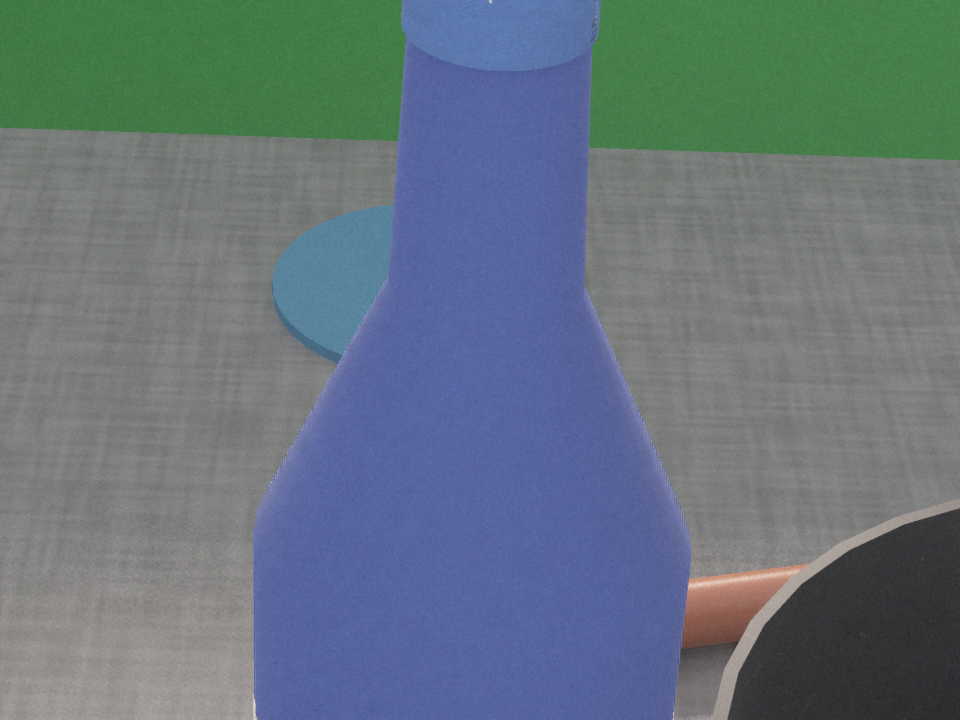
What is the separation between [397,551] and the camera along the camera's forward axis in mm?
411

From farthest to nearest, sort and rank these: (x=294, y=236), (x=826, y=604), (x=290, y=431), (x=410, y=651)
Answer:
(x=294, y=236) > (x=290, y=431) > (x=826, y=604) > (x=410, y=651)

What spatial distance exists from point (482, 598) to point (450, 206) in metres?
0.07

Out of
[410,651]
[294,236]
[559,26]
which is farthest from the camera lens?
[294,236]

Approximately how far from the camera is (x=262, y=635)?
0.44 m

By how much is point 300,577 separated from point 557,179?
0.08 m

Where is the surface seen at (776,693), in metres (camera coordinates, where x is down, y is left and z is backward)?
(0.073, -0.065, -0.559)

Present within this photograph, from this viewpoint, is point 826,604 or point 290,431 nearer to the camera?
point 826,604

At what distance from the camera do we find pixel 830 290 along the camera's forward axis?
2.837 ft

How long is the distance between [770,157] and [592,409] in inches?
21.27

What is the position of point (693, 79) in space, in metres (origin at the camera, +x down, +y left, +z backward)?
(-0.132, -0.100, -1.201)

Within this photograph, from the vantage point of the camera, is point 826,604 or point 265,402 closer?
point 826,604

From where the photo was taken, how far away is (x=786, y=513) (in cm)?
76.0

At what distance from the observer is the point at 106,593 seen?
28.19 inches

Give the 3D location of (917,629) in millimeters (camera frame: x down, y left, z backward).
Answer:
(62, -101, -589)

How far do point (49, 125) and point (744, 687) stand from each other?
29.41 inches

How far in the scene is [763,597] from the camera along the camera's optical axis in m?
0.70

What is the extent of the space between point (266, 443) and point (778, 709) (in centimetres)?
25.6

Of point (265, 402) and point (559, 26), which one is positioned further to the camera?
point (265, 402)

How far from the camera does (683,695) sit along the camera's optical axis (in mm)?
691

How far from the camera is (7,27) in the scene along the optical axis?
46.54 inches

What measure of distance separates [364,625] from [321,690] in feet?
0.06

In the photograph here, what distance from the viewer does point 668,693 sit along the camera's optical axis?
0.45 metres
